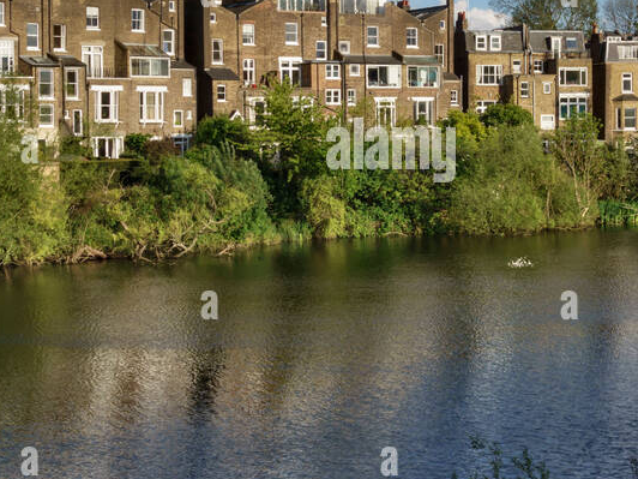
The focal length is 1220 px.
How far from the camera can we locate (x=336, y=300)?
41.7 m

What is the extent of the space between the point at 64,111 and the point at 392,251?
74.1 ft

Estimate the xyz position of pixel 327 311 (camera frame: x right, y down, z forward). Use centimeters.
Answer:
(30, 230, 3941)

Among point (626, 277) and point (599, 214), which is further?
point (599, 214)

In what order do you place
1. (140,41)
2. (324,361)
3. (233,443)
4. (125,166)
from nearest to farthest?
(233,443) < (324,361) < (125,166) < (140,41)

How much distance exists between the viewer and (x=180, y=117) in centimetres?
7363

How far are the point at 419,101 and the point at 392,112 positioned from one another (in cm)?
522

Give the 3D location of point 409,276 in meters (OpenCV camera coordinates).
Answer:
(3.56, 1.45, 47.90)

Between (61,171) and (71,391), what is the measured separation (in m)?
29.6

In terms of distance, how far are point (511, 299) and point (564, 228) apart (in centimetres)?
2579

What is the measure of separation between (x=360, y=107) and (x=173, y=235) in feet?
55.3

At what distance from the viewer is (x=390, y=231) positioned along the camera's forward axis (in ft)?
211

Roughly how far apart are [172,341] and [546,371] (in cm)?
1112

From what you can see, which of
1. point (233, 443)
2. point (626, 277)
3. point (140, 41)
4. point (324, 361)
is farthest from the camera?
point (140, 41)

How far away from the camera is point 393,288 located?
4451cm

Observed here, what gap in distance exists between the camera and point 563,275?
156 feet

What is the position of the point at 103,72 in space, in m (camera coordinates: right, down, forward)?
(-12.62, -9.82, 72.57)

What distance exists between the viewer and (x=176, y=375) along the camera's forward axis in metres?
30.3

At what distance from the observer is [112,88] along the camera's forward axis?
70927 millimetres

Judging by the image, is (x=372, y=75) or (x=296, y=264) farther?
(x=372, y=75)

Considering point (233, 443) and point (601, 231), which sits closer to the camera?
point (233, 443)

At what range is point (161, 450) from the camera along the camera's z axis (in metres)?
22.9

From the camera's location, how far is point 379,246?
59.4m
